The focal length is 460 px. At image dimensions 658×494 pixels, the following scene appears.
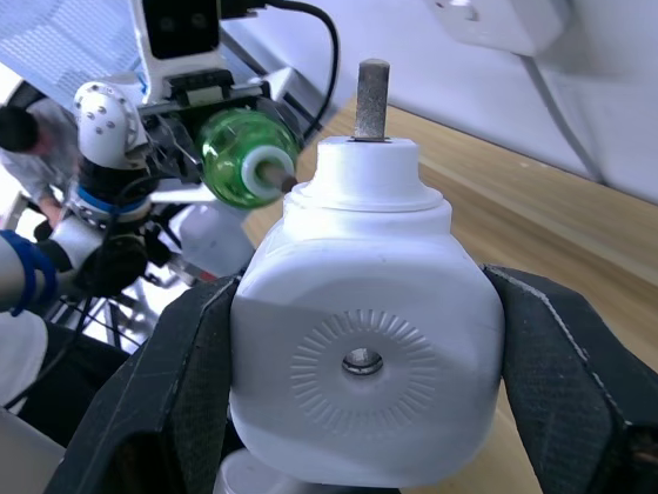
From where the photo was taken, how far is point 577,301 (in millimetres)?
76

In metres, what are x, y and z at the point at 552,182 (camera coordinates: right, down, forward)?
(0.194, -0.055, 0.397)

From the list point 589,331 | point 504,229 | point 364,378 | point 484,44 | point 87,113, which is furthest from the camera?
point 504,229

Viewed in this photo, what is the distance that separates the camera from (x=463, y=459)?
98mm

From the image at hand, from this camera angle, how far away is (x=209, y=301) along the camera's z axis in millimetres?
84

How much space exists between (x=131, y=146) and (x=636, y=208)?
0.384 meters

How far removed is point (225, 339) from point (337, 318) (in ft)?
0.075

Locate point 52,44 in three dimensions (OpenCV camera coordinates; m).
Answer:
(-0.725, -0.531, 1.167)

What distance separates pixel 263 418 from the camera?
95 millimetres

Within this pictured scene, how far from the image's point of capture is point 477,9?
0.834 ft

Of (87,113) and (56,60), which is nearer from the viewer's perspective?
(87,113)

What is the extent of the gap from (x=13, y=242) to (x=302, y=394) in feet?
1.199

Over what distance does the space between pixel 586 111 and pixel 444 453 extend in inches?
11.78

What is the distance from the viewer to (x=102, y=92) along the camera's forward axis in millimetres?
327

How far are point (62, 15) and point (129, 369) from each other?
1.404 metres

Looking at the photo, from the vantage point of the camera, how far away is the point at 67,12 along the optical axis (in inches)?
45.08

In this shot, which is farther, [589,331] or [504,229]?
[504,229]

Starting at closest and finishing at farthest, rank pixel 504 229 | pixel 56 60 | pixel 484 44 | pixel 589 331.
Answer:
pixel 589 331 → pixel 484 44 → pixel 504 229 → pixel 56 60

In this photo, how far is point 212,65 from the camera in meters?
0.261

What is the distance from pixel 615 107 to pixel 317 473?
0.297 metres

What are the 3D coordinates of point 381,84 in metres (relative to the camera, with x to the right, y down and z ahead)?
(0.010, -0.032, 0.090)

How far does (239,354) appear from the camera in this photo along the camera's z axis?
0.092 m

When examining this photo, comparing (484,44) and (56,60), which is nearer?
(484,44)
